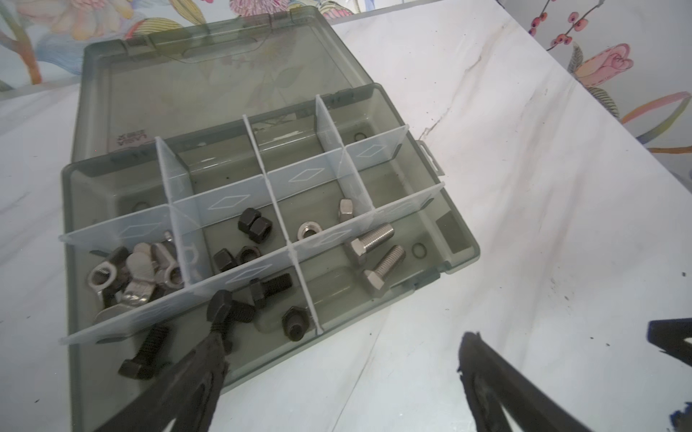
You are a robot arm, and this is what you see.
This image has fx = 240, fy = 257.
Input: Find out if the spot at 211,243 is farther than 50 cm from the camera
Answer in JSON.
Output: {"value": false}
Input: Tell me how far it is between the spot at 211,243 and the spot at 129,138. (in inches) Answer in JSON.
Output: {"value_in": 5.3}
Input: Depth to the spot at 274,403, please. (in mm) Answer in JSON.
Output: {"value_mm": 193}
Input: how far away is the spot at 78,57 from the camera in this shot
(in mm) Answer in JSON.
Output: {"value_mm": 301}
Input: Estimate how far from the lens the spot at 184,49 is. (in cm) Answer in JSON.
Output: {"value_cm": 32.5}
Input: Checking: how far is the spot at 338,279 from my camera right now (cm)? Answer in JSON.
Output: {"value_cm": 23.1}
